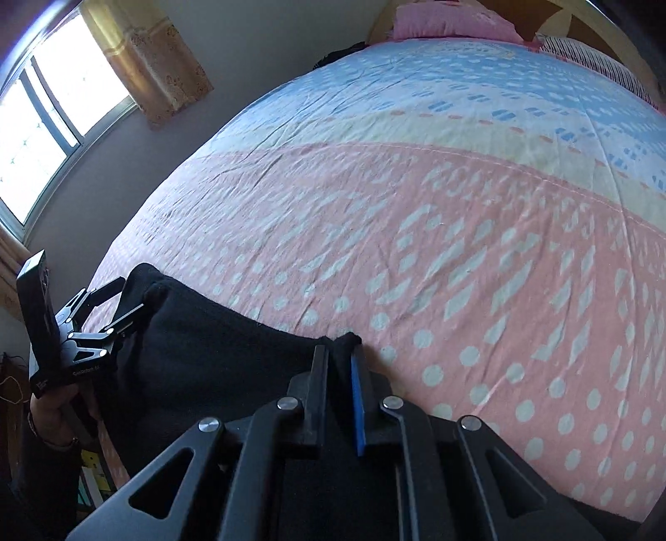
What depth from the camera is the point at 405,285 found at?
132 millimetres

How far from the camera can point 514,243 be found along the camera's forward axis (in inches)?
4.72

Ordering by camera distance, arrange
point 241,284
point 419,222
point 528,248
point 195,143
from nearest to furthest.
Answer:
point 528,248 < point 419,222 < point 241,284 < point 195,143

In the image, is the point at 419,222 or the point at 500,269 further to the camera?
the point at 419,222

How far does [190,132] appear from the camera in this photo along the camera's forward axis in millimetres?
996

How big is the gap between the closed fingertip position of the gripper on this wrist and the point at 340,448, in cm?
4.8

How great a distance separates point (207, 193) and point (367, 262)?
0.832ft

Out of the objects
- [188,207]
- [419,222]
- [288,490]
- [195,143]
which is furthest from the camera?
[195,143]

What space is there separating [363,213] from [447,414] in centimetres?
13.3

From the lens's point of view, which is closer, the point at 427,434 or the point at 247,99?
the point at 427,434

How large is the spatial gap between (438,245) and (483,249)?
0.03 metres

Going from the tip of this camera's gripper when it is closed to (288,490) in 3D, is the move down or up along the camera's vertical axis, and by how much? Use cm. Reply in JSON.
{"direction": "down", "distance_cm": 5.6}

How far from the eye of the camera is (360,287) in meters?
0.14

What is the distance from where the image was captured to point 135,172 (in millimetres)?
869

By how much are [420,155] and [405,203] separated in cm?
6.0

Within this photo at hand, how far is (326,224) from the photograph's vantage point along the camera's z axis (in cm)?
17.6

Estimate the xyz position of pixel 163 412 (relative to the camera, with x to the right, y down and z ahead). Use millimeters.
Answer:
(-120, 88, 134)

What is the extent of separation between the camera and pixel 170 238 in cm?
25.9

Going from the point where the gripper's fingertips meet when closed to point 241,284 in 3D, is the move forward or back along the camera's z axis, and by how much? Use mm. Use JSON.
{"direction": "forward", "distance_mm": 45}

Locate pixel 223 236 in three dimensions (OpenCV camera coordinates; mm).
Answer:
(-101, -45, 215)

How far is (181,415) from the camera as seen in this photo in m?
0.13

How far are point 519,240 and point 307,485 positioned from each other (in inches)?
6.65

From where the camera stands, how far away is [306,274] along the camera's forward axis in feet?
0.52

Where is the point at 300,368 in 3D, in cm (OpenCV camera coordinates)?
(-1.7, 4.1, 12.2)

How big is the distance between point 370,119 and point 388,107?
3.7cm

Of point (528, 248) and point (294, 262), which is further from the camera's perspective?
point (294, 262)

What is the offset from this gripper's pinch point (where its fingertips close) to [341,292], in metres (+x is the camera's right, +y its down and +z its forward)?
(0.002, -0.033, 0.014)
